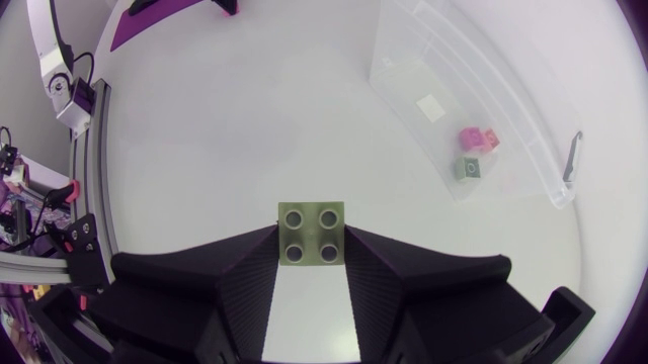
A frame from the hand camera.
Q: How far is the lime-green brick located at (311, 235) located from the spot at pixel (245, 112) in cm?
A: 24.4cm
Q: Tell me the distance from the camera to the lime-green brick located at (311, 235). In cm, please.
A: Roughly 10.1cm from the viewpoint.
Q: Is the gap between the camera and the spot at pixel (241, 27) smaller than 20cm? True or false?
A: False
